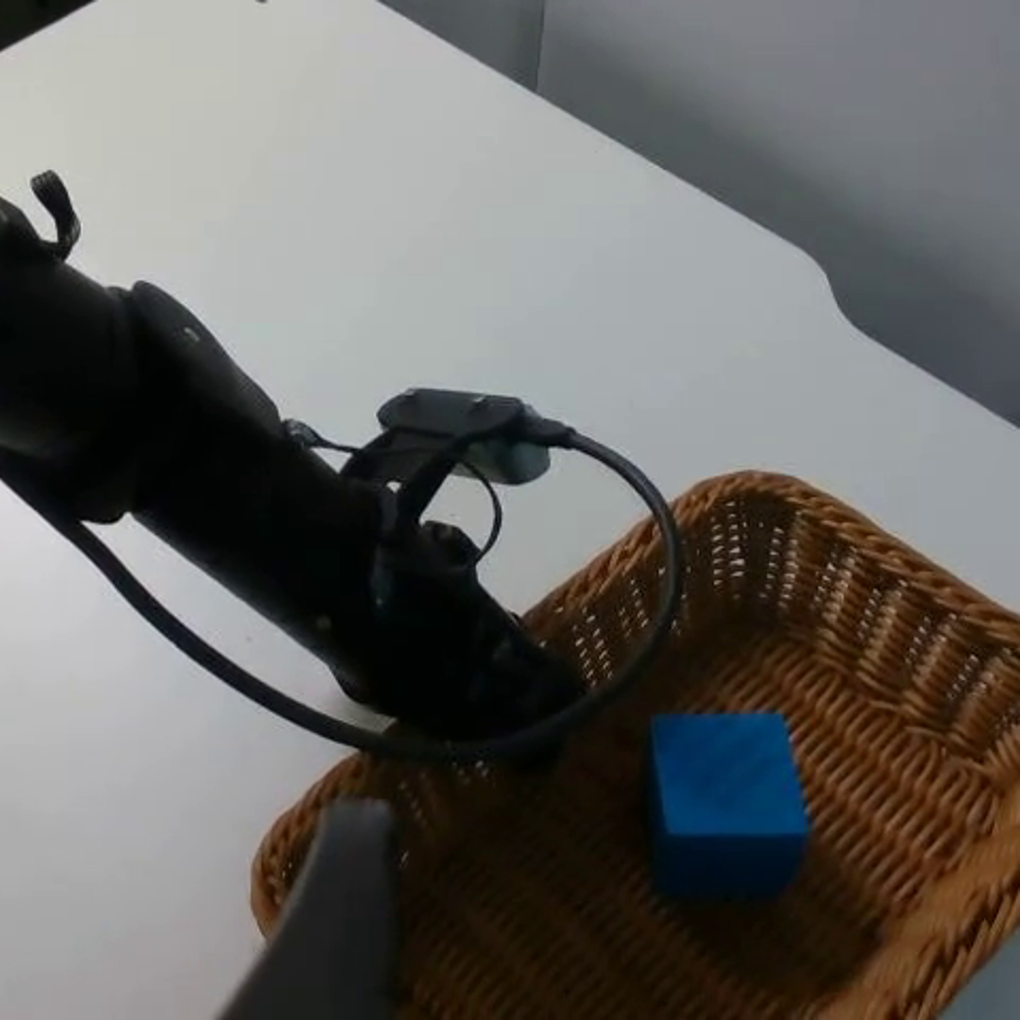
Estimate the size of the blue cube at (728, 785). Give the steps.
True size ≈ 7.2 cm
Edges: (728, 715), (728, 897)
Size in pixels = 897 - 715 = 182 px
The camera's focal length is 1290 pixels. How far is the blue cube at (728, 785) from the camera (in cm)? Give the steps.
Distance = focal length · true size / size in pixels = 1290 · 7.2 / 182 = 51.0 cm
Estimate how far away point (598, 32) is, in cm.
80.4
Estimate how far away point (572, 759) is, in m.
0.539
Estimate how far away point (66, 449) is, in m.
0.361
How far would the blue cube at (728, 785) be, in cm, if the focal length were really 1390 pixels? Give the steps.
Distance = focal length · true size / size in pixels = 1390 · 7.2 / 182 = 55.0 cm
